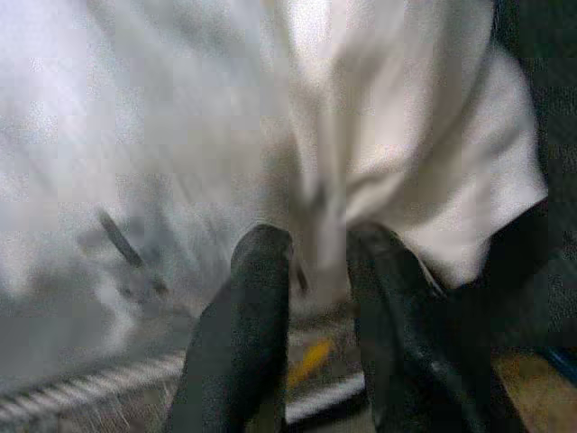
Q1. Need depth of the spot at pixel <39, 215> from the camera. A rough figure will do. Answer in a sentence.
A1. The camera is 95 mm from the spot at pixel <39, 215>.

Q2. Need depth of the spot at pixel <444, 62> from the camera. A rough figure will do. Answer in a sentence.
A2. The camera is 88 mm from the spot at pixel <444, 62>.

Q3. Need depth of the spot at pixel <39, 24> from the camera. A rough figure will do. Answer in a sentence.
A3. The camera is 83 mm from the spot at pixel <39, 24>.

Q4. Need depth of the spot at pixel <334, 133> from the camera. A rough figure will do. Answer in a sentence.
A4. The camera is 98 mm from the spot at pixel <334, 133>.

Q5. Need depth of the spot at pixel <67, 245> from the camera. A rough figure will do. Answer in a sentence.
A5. The camera is 99 mm from the spot at pixel <67, 245>.

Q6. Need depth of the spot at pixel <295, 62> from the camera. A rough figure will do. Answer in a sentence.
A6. The camera is 92 mm from the spot at pixel <295, 62>.

